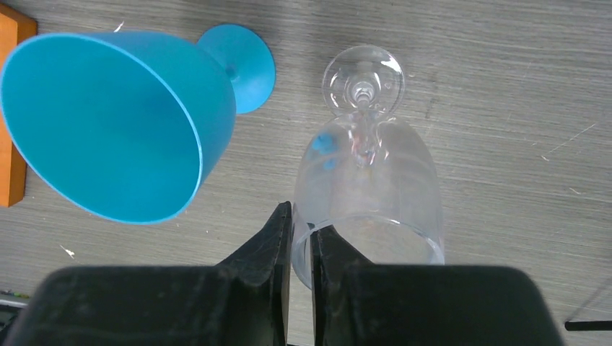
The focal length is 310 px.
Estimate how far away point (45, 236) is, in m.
0.387
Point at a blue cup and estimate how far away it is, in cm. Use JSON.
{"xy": [122, 100], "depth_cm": 17.7}
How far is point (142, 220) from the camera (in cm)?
14.5
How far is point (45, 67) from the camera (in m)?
0.127
